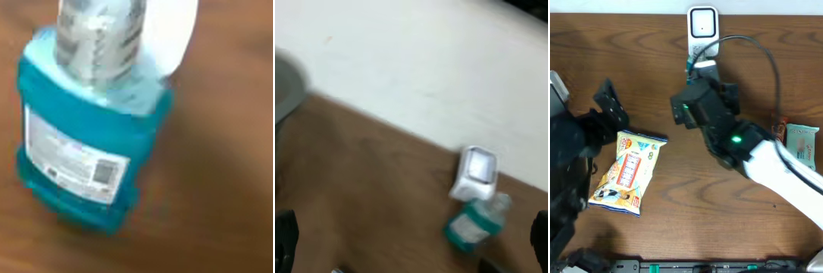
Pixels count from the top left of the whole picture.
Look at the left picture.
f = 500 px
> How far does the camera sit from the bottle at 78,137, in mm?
220 millimetres
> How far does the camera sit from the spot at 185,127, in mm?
367 millimetres
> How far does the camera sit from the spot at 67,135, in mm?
221 millimetres
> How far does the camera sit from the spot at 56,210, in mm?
316 millimetres
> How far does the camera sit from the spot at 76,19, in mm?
175 millimetres
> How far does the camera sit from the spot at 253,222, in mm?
339 millimetres
